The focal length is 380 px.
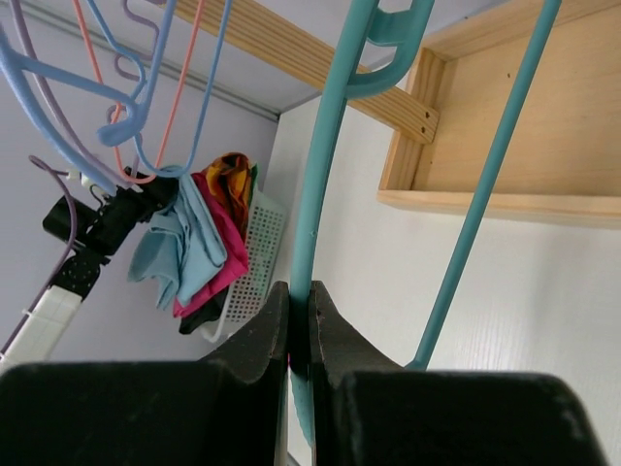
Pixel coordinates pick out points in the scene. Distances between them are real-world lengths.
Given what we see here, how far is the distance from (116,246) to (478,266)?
56.4cm

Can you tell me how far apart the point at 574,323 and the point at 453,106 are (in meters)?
0.31

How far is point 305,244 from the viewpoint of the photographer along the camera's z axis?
118 mm

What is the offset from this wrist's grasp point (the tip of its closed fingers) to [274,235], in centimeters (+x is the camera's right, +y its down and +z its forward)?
(-7.5, -2.2, 67.9)

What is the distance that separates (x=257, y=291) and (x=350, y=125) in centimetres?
39.4

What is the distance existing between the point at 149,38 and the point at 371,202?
2.061 ft

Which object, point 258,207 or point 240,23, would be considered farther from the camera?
point 258,207

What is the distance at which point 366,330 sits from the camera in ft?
1.83

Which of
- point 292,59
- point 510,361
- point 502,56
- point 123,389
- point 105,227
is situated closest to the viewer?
point 123,389

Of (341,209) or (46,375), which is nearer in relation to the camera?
(46,375)

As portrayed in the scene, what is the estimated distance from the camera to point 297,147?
2.935 feet

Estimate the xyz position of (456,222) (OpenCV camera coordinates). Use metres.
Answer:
(0.181, -0.017, 0.470)

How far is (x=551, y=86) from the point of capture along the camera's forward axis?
15.80 inches

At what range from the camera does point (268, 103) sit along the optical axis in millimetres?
1040

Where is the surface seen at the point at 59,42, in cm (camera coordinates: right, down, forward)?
(-55.4, -42.9, 83.0)

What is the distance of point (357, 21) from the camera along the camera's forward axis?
0.336 ft

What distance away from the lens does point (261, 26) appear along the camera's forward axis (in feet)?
1.28

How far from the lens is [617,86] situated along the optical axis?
1.142 ft

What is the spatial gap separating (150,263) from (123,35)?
1.754 feet

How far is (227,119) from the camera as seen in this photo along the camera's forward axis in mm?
1037

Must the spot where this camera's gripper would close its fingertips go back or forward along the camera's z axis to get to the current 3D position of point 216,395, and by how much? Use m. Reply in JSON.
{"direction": "back", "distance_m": 0.113}

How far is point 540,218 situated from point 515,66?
202 mm

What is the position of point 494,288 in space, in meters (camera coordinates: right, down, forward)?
(0.198, 0.057, 0.407)

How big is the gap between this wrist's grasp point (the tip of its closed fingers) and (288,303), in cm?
3.1

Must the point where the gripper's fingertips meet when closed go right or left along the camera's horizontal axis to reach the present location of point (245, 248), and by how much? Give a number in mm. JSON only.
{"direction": "left", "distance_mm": 118}

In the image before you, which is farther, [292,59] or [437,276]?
[437,276]

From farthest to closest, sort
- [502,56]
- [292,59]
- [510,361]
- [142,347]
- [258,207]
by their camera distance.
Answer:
[142,347] → [258,207] → [502,56] → [292,59] → [510,361]
